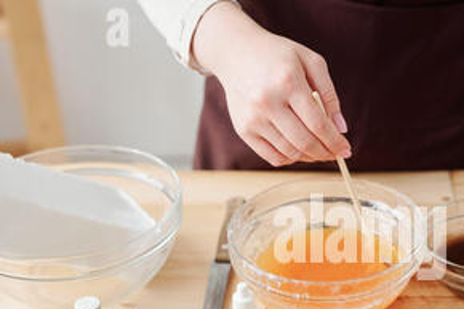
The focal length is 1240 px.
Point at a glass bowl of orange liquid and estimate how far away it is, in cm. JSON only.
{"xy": [327, 250], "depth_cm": 103.0}
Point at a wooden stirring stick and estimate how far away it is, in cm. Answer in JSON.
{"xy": [343, 168], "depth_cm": 98.6}
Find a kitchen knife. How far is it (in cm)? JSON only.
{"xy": [218, 284], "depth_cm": 104.0}
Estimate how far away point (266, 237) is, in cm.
107.0
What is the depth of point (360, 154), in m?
1.22
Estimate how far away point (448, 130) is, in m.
1.23
